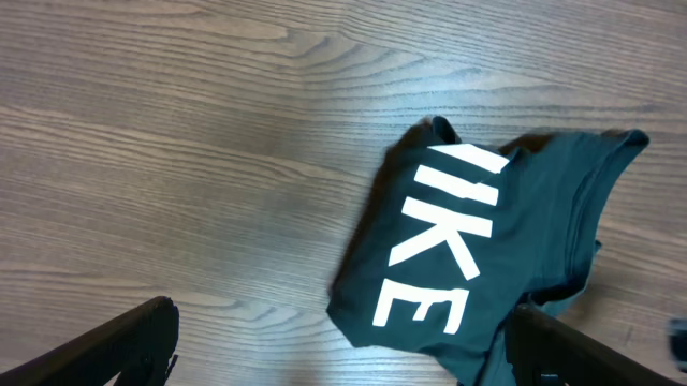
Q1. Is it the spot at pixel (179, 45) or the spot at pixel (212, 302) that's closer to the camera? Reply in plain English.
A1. The spot at pixel (179, 45) is closest.

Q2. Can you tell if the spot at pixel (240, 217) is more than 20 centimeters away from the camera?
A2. yes

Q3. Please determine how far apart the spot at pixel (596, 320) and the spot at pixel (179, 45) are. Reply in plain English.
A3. I'd say 52.2 centimeters.

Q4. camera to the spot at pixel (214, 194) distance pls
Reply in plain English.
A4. Estimated at 35.6 centimeters.

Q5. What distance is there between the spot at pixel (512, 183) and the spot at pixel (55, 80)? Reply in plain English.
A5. About 44.8 centimeters, straight-line.

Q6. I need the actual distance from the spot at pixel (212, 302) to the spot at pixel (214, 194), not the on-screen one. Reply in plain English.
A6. ~12.2 centimeters

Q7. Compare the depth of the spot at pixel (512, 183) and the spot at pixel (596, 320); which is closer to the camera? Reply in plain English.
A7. Closer: the spot at pixel (512, 183)

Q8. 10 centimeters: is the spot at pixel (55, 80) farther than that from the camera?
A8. yes

